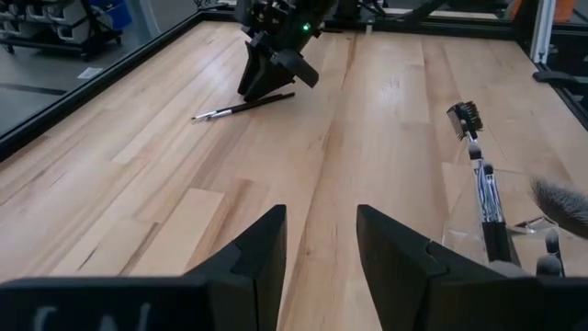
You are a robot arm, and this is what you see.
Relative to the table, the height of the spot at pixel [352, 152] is 0.000 m.
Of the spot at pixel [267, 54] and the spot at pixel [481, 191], the spot at pixel [481, 191] is higher.
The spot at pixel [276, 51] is 0.081 m above the table.
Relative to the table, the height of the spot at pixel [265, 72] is 0.053 m.
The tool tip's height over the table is 0.152 m.
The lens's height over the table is 0.241 m.
